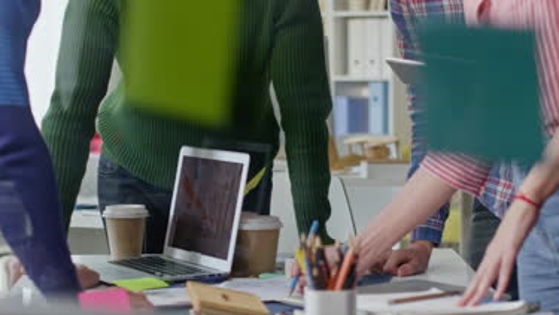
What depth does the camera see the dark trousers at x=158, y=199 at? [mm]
Somewhere near 2521 mm.

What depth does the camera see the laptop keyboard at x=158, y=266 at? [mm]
Somewhere near 2622 mm.

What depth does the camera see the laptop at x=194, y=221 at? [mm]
Somewhere near 2667 mm.

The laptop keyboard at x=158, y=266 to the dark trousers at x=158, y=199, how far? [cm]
Close to 17.0 cm.

